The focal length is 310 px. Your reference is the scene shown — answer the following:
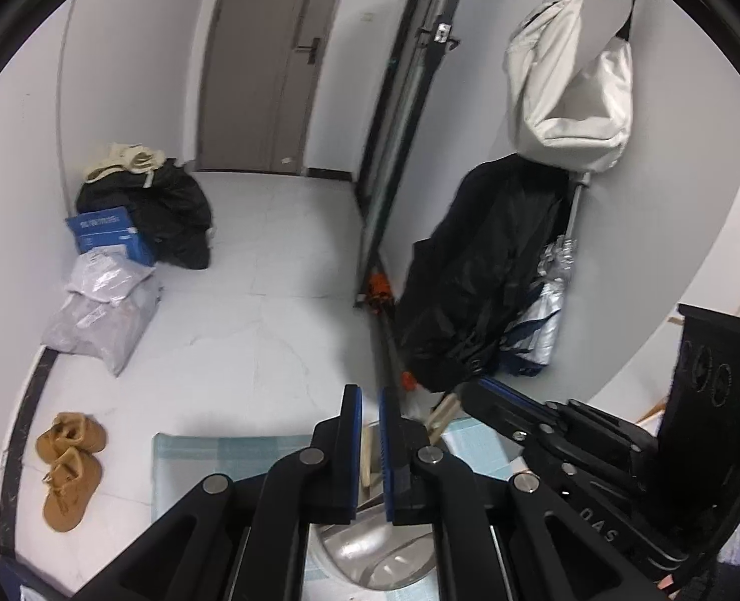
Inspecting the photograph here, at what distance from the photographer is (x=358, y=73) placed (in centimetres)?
172.9

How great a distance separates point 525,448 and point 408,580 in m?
0.15

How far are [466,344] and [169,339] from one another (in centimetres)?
88.7

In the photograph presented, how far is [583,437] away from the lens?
0.404 feet

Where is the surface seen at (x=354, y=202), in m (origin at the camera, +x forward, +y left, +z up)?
(1.978, 0.103, 0.648)

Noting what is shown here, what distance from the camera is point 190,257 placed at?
3.523ft

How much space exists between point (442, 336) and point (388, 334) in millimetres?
574

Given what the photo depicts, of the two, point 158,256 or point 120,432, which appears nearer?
point 120,432

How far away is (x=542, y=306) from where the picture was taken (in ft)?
1.28

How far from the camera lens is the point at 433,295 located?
0.49 meters

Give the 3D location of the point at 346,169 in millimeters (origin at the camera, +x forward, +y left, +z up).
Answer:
(2245, 181, 1016)

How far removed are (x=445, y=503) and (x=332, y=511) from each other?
26 mm

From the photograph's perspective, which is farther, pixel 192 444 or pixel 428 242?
pixel 428 242

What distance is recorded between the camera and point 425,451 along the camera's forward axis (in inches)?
2.89

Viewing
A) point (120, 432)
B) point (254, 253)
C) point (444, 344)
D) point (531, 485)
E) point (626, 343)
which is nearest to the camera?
point (531, 485)

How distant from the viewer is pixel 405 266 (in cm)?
110.5

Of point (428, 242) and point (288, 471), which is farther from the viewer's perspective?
point (428, 242)

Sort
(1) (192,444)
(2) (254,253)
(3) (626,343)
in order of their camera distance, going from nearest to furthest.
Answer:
1. (1) (192,444)
2. (3) (626,343)
3. (2) (254,253)

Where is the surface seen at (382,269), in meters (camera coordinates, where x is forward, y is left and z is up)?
(1.299, -0.054, 0.132)

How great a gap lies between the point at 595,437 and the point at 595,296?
334 mm

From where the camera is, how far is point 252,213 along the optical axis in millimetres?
1587

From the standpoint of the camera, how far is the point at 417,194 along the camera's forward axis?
101.4 cm

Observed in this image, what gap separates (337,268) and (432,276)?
826mm
